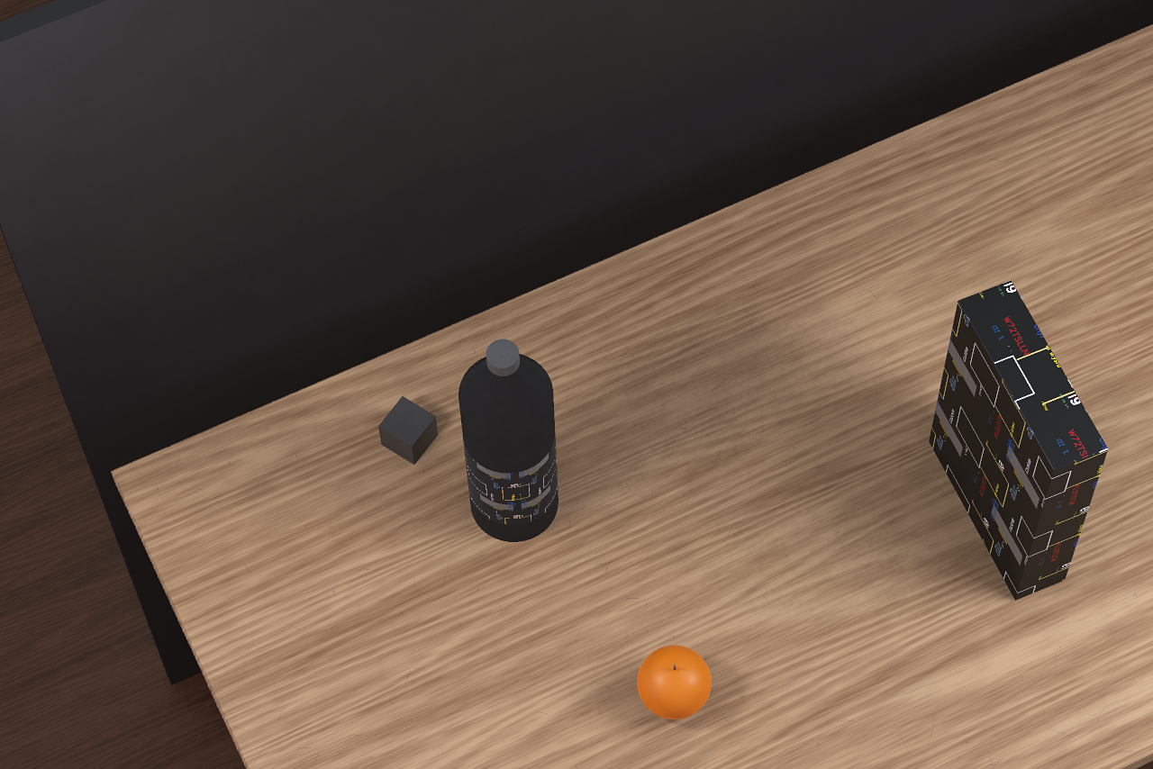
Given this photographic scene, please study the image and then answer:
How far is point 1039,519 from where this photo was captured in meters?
2.65

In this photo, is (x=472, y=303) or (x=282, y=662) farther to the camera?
(x=472, y=303)

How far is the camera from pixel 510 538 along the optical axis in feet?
9.33

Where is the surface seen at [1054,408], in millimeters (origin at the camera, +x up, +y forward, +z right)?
(-21, 2588, 430)

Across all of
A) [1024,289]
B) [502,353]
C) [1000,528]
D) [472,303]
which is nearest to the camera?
[502,353]

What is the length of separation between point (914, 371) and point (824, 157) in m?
0.45

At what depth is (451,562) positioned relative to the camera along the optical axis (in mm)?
2843

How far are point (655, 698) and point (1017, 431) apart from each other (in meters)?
0.42

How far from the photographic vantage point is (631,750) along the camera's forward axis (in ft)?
9.02

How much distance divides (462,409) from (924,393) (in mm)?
530

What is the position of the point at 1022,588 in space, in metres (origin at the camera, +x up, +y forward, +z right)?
(-0.198, 2.793, 0.433)

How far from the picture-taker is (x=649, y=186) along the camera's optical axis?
3.17 metres

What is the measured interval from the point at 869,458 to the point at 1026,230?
319 mm

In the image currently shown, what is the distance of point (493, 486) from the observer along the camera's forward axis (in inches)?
108.17

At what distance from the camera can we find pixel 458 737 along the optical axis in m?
2.76

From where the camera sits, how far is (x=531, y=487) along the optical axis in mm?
2755

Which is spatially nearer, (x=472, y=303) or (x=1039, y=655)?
(x=1039, y=655)
